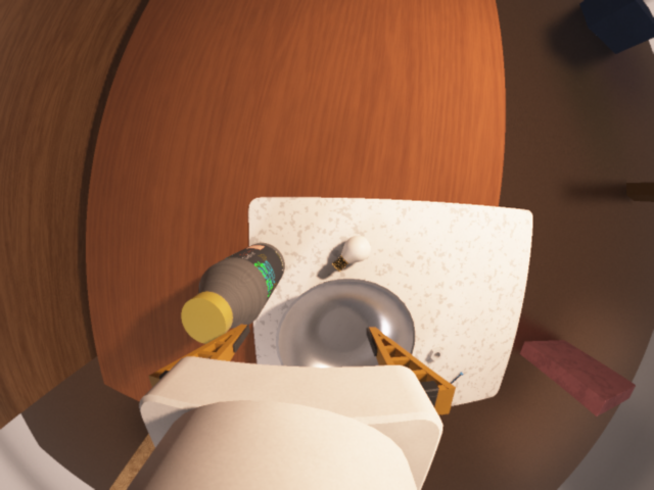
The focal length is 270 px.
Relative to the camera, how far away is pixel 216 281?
0.167 m

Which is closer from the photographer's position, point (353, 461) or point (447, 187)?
point (353, 461)

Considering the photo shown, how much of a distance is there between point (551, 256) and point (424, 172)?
1.593m

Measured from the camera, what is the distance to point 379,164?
0.962ft

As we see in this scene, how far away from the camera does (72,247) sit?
1.109 ft

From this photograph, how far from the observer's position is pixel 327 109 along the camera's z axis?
0.931 ft

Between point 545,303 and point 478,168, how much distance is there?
1.628m

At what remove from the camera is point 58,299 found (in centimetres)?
30.5

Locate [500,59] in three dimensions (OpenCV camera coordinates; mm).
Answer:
(260, -279, 271)

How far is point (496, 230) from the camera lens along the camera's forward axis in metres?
0.303

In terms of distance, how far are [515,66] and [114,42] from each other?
1894 mm

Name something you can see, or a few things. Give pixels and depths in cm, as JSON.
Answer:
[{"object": "nut", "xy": [434, 351], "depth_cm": 31.5}, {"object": "bulb", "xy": [353, 252], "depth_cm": 27.7}, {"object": "bowl", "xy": [341, 325], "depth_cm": 31.2}, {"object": "bottle", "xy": [233, 292], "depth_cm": 16.6}]

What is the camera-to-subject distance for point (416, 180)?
0.296m

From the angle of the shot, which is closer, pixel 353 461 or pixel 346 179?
pixel 353 461

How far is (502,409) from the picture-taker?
4.549 ft

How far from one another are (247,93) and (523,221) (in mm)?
403

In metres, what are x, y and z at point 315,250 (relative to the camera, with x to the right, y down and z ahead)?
(-0.013, 0.006, 0.304)
